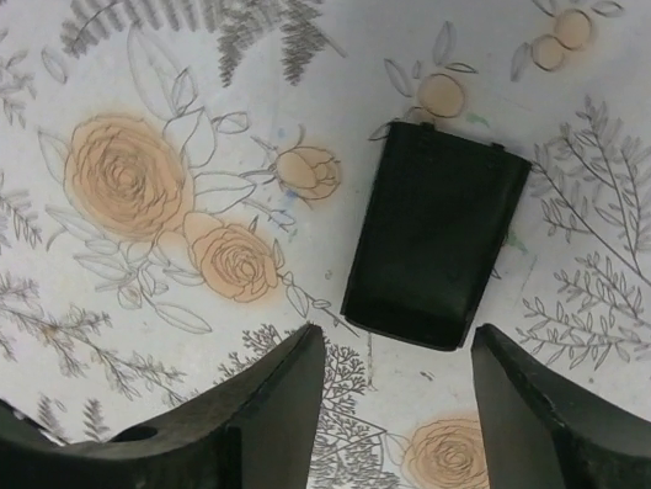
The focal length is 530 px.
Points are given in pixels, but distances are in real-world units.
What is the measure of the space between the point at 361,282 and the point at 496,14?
83 millimetres

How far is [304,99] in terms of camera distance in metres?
0.152

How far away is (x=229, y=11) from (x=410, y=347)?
11.3cm

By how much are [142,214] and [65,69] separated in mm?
45

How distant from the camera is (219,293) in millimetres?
182

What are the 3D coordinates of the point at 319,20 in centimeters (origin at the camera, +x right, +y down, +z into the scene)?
(-0.1, -5.8, 14.3)

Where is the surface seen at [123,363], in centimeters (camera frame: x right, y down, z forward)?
(-7.2, 4.3, 20.2)

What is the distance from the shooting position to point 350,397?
0.187 metres

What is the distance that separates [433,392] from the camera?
0.586 ft

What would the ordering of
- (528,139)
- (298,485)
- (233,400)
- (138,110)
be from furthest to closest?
(138,110) > (528,139) > (298,485) > (233,400)

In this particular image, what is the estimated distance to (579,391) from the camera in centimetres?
8.8

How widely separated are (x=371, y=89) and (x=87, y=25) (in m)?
0.080

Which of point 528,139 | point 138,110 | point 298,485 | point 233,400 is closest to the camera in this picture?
point 233,400

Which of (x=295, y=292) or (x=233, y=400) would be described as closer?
(x=233, y=400)

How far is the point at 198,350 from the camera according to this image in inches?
7.59

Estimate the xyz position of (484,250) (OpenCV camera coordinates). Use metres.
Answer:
(0.047, 0.002, 0.153)

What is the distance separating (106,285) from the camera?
19.0 cm

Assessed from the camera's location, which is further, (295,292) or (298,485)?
(295,292)

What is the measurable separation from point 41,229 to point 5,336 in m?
0.050

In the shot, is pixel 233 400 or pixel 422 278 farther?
pixel 422 278

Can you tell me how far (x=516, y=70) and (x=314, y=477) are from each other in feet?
0.531

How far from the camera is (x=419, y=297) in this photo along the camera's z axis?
0.532ft

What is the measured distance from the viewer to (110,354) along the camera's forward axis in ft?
0.662
